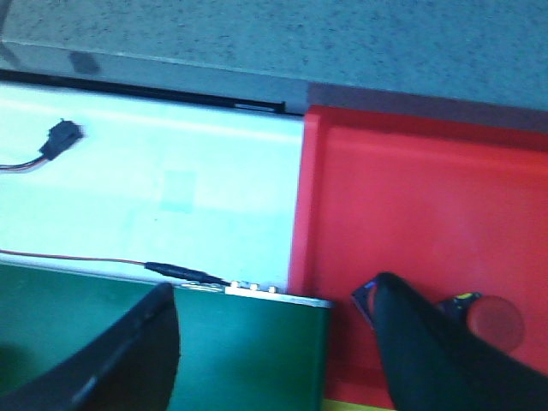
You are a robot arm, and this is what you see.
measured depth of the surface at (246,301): 304 mm
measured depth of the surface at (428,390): 83 mm
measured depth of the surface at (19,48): 336 mm
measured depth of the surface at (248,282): 374 mm
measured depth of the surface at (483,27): 330 mm
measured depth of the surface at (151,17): 334 mm
